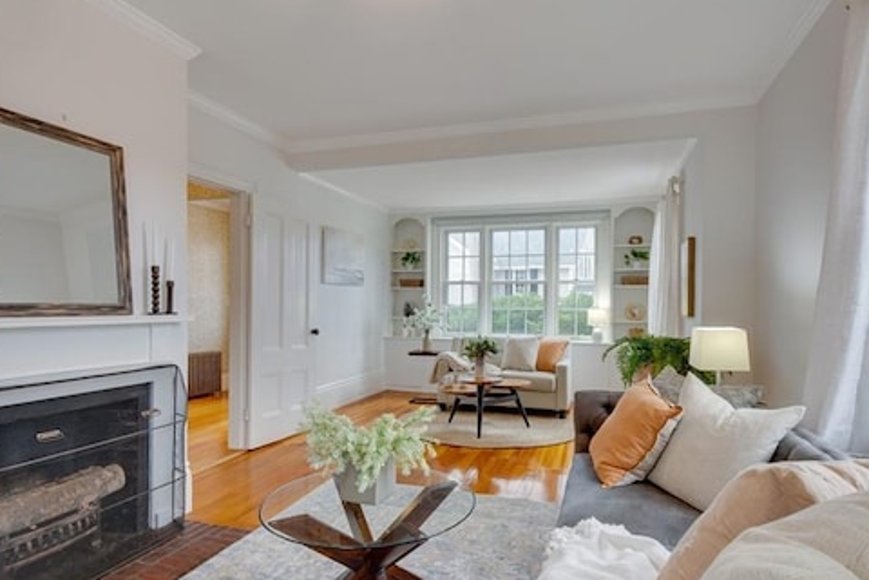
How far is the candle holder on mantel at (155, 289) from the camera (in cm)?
272.5
